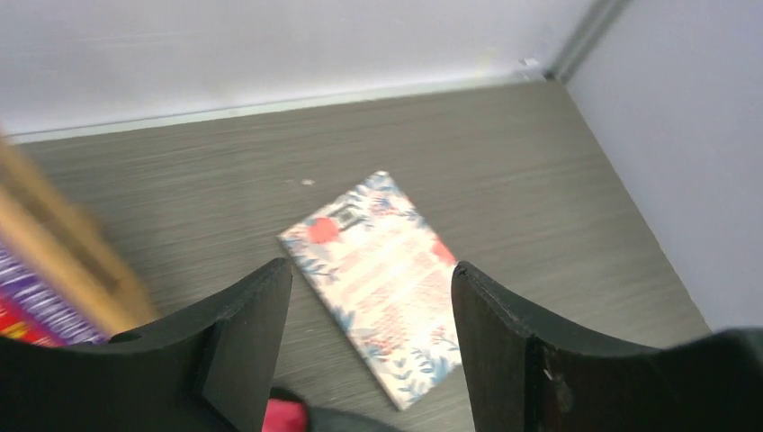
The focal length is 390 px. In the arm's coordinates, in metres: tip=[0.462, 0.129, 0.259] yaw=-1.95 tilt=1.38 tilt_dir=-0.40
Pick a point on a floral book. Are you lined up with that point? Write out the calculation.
Floral book: at (374, 260)
Spot straight below the gripper: (344, 365)
Gap right in the picture ~ 0.025 m
Gap up in the picture ~ 0.093 m
Picture right, in the arm's axes = (cos(yaw), sin(yaw)) = (cos(-1.95), sin(-1.95)) = (-0.370, -0.929)
Picture up, in the arm's axes = (-sin(yaw), cos(yaw)) = (0.929, -0.370)
Move = gap right * picture right + gap up * picture up = 0.025 * (-0.370, -0.929) + 0.093 * (0.929, -0.370) = (0.077, -0.058) m
New position = tip + move = (0.462, 0.129) + (0.077, -0.058) = (0.539, 0.071) m
Length of the move = sqrt(0.077**2 + (-0.058)**2) = 0.096 m
Lined up (within 0.02 m)? 0.096 >= 0.02, so no
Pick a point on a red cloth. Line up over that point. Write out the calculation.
Red cloth: at (284, 413)
Spot straight below the gripper: (344, 365)
Gap right in the picture ~ -0.046 m
Gap up in the picture ~ -0.041 m
Picture right, in the arm's axes = (cos(yaw), sin(yaw)) = (cos(-1.95), sin(-1.95)) = (-0.370, -0.929)
Picture up, in the arm's axes = (-sin(yaw), cos(yaw)) = (0.929, -0.370)
Move = gap right * picture right + gap up * picture up = -0.046 * (-0.370, -0.929) + (-0.041) * (0.929, -0.370) = (-0.021, 0.058) m
New position = tip + move = (0.462, 0.129) + (-0.021, 0.058) = (0.441, 0.187) m
Length of the move = sqrt((-0.021)**2 + 0.058**2) = 0.062 m
Lined up before the move (within 0.02 m)? 0.062 >= 0.02, so no
